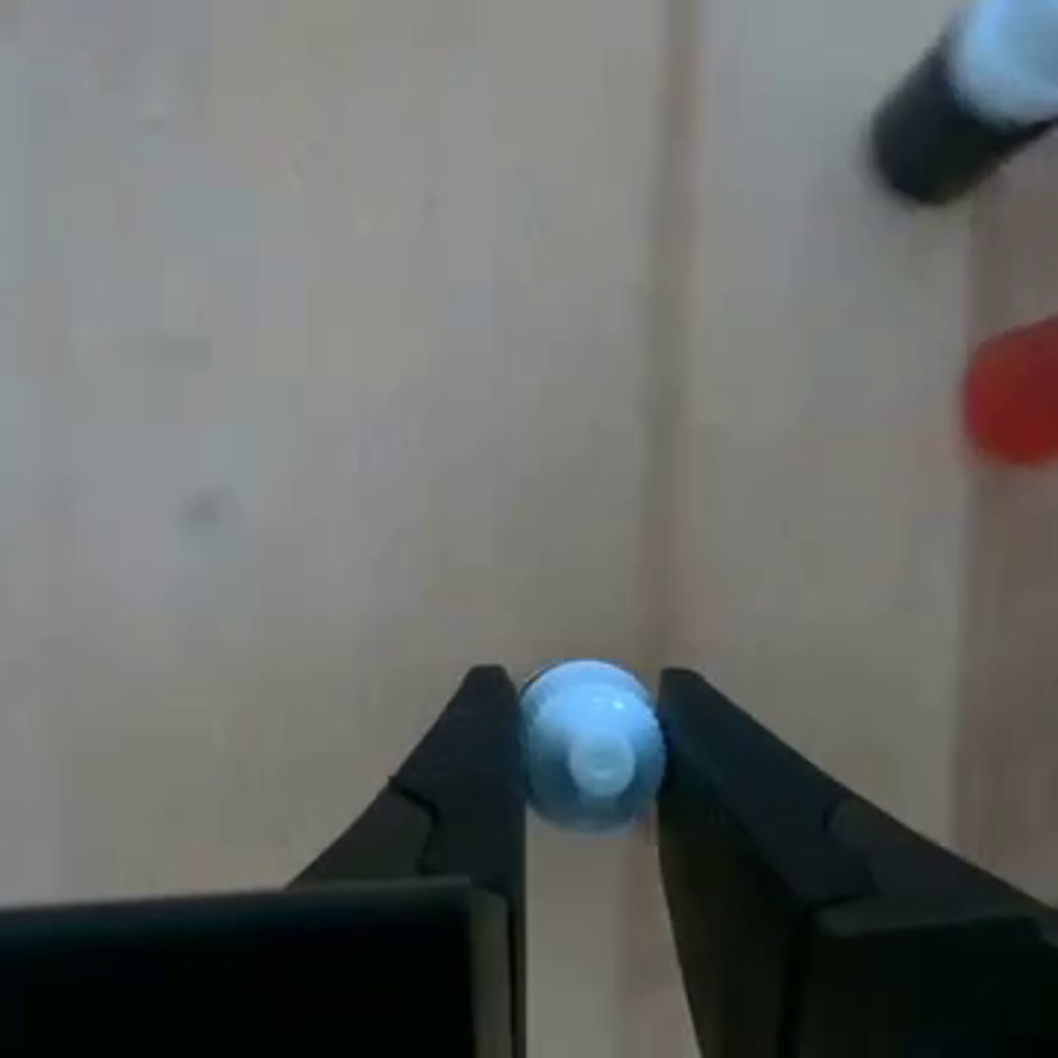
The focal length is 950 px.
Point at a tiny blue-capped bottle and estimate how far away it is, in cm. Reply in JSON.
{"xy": [580, 733], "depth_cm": 9.1}
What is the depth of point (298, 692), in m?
0.13
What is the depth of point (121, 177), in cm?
13.4
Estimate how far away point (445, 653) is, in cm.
13.3
